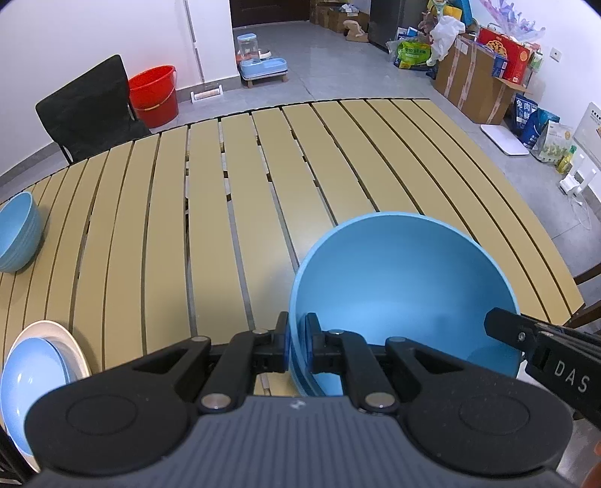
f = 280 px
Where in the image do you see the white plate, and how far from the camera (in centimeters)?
(70, 344), 22.2 centimetres
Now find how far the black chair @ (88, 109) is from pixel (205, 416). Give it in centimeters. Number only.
110.1
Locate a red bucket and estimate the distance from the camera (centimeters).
(154, 94), 115.4 centimetres
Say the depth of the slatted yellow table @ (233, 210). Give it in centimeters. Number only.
34.1
